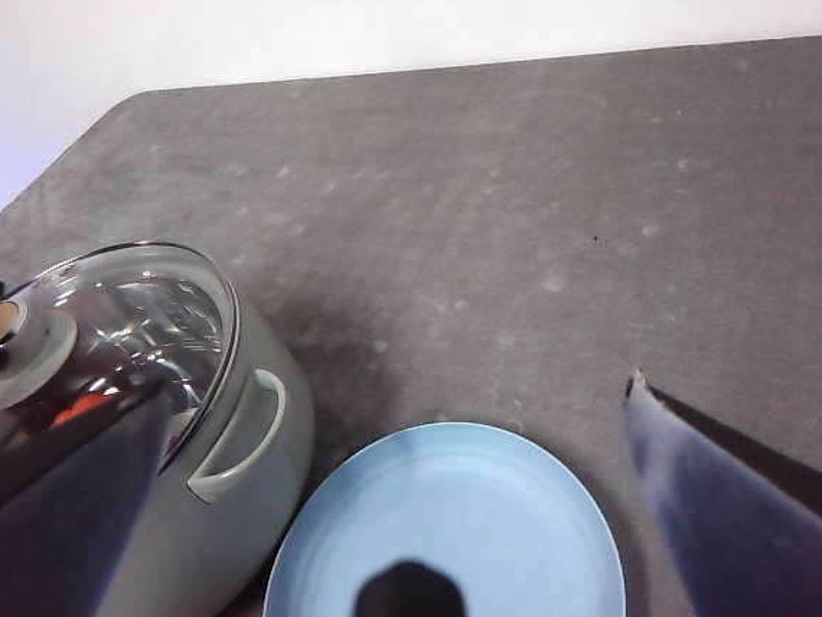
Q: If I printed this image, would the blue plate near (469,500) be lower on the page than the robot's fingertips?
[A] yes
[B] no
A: [A] yes
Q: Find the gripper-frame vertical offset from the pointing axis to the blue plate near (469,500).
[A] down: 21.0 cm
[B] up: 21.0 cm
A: [A] down: 21.0 cm
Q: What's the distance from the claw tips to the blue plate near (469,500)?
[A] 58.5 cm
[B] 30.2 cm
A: [B] 30.2 cm
